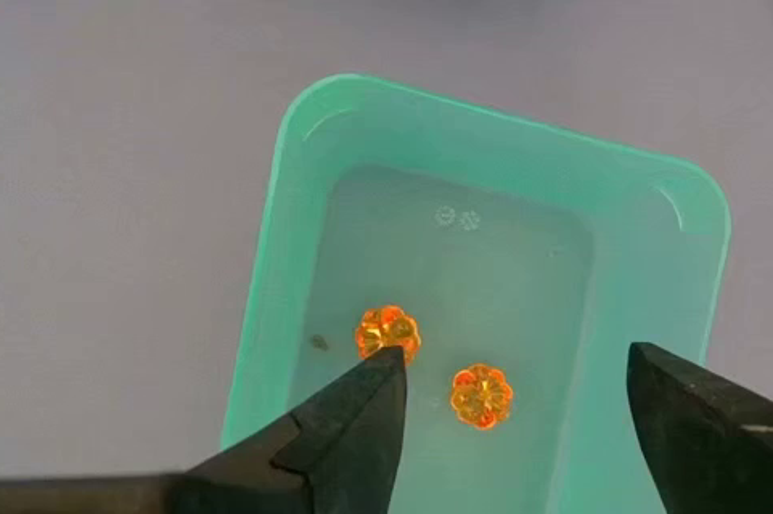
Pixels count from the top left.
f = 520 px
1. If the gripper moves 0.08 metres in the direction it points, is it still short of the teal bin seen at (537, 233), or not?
yes
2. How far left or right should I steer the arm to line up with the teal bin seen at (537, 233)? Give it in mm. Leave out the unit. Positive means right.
+17
